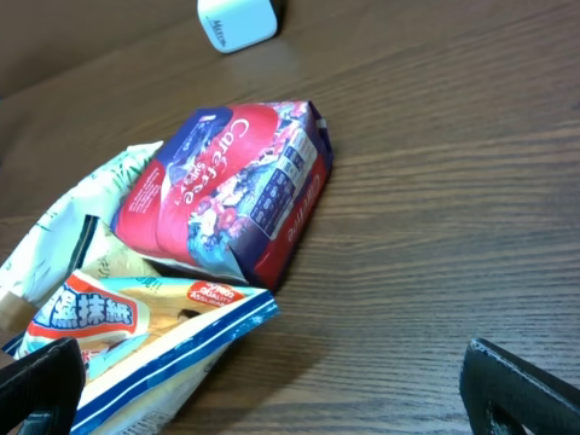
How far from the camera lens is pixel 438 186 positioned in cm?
24.9

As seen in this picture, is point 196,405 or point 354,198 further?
point 354,198

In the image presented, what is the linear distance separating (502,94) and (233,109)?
18.5cm

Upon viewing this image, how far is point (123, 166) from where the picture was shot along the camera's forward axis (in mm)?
364

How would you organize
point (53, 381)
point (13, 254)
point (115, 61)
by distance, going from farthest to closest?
point (115, 61)
point (13, 254)
point (53, 381)

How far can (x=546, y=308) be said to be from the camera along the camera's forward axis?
0.613 ft

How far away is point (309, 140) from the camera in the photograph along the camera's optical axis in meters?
0.256

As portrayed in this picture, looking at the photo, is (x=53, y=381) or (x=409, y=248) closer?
(x=53, y=381)

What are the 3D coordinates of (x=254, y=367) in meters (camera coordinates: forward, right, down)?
(0.229, -0.021, 0.088)

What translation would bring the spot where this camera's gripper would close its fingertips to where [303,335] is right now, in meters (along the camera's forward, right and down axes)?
(0.133, 0.013, 0.034)

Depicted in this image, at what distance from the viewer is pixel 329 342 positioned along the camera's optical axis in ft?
0.720

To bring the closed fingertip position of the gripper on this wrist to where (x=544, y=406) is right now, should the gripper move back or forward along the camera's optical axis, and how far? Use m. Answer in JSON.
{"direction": "back", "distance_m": 0.026}

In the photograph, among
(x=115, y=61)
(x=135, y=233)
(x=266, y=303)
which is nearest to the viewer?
(x=266, y=303)

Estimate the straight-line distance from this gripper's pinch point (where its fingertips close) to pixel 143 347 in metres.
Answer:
0.120

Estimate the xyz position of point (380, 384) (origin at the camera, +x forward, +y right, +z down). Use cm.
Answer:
(19.6, 4.4, 8.3)

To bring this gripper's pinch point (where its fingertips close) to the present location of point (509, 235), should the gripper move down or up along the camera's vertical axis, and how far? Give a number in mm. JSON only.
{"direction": "up", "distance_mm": 25}

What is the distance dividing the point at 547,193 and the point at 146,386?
0.227 meters

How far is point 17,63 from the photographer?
0.786m

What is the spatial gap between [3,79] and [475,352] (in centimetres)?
106.0

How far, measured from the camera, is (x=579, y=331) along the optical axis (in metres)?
0.177

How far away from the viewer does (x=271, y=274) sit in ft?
0.785

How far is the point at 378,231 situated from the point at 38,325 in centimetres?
21.4

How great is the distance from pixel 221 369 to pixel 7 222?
16.04 inches

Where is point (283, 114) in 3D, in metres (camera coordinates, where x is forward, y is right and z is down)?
(0.260, -0.005, -0.069)

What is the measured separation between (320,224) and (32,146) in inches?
21.87

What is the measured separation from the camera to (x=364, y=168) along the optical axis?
28.3 centimetres
